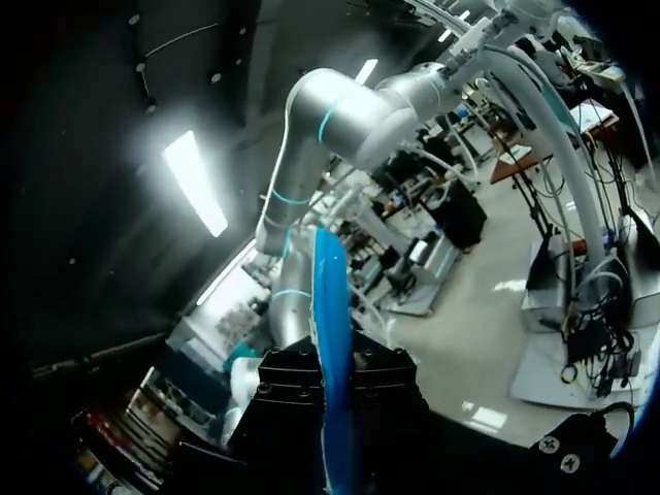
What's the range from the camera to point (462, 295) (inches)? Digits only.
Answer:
58.9
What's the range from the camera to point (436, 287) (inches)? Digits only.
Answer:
68.5
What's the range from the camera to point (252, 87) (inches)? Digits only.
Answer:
66.0
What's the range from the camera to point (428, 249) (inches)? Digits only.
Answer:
72.5
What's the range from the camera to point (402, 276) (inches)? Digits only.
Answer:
86.1
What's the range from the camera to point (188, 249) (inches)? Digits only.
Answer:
147.3
